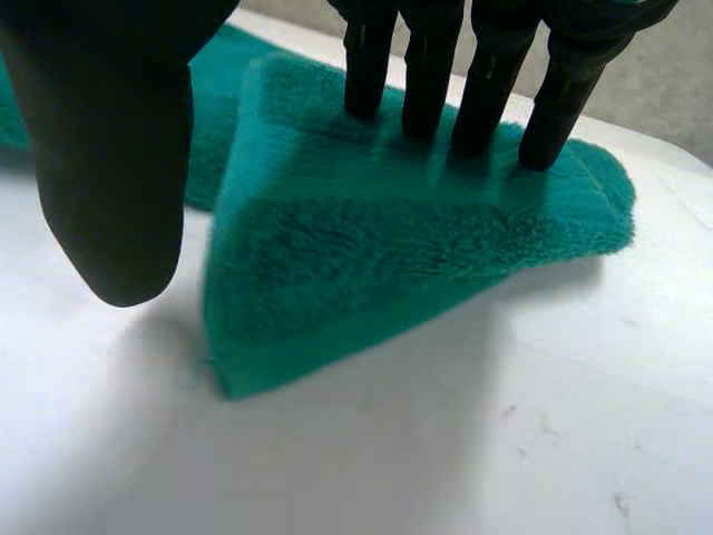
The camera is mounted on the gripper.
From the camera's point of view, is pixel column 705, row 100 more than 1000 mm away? No
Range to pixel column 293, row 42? 524 mm
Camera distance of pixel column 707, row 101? 568 mm
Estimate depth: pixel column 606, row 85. 583 mm
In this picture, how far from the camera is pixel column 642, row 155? 507 mm
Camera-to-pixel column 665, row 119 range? 589 mm
